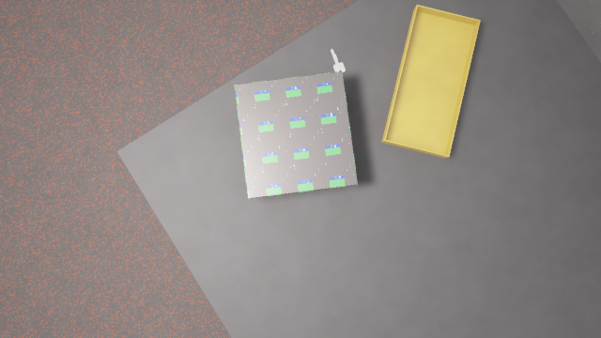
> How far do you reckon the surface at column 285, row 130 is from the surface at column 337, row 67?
~18 cm
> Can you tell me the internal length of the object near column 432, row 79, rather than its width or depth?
~27 cm
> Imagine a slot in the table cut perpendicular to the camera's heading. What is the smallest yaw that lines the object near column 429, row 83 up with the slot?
~76°
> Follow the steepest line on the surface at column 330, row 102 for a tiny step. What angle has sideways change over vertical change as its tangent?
~90°
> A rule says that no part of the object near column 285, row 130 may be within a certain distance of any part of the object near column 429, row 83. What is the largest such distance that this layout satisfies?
~7 cm
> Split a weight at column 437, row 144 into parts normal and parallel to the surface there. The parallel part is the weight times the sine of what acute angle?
~0°
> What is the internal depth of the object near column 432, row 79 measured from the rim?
~2 cm
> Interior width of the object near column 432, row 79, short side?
~12 cm
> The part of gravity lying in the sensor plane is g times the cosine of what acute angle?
~86°
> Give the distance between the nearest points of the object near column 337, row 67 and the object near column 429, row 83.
~10 cm
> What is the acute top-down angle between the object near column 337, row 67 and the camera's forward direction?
~21°
